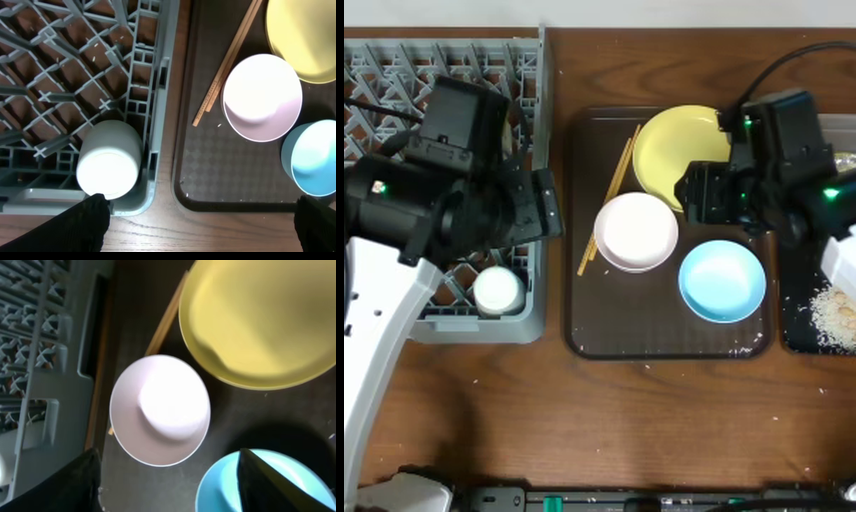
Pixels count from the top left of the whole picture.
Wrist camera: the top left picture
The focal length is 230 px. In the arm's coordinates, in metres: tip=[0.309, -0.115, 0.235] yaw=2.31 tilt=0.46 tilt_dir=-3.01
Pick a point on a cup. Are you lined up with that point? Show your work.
Cup: at (109, 165)
Where the gripper would land: (160, 148)
Gap right in the image: about -0.048 m
Gap up in the image: about -0.014 m
Image right, in the arm's axes = (cos(yaw), sin(yaw)) = (cos(2.31), sin(2.31)) = (-0.674, 0.739)
Image up, in the arm's axes = (-sin(yaw), cos(yaw)) = (-0.739, -0.674)
Move = gap right * image right + gap up * image up = -0.048 * (-0.674, 0.739) + (-0.014) * (-0.739, -0.674) = (0.043, -0.026) m
New position = tip + move = (0.309, -0.115) + (0.043, -0.026) = (0.352, -0.141) m
Length of the move = sqrt(0.043^2 + (-0.026)^2) = 0.050 m
Lined up (within 0.02 m)? 0.050 >= 0.02, so no
